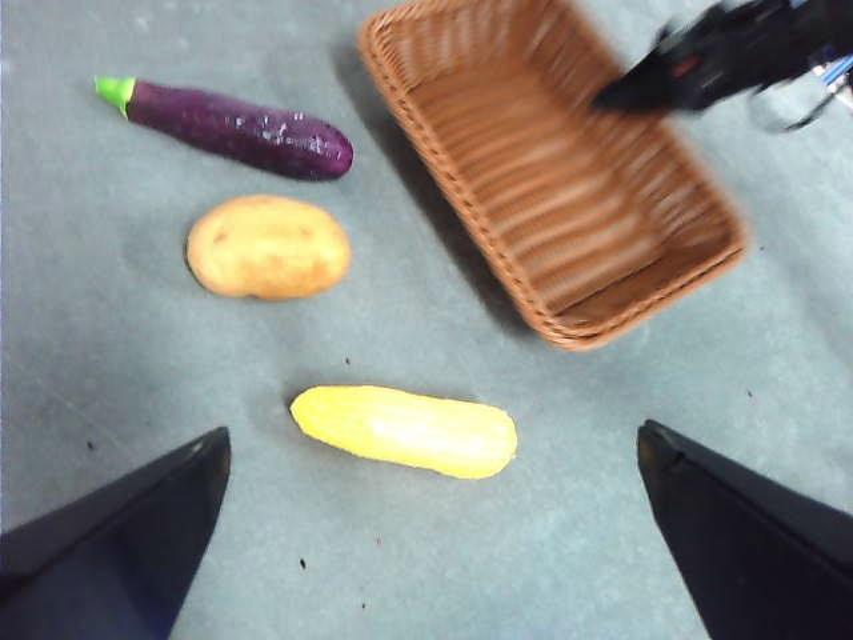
Along the camera's left-right direction, which way would the potato seen at (271, 247) have to move to get farther from the corn seen at (457, 439): right or left? Answer: Left
Is the pixel column number of the basket seen at (591, 212) higher than that of the image's centre column? Answer: Yes
If the picture were gradually cropped from its left side, which of the corn seen at (457, 439) or the eggplant seen at (288, 143) would survive longer? Answer: The corn
Measured horizontally, which side edge of the photo is a shorter distance from the basket seen at (591, 212): left or right? Answer: Right
Is it false that the potato seen at (271, 247) sits right of the photo's centre? Answer: Yes
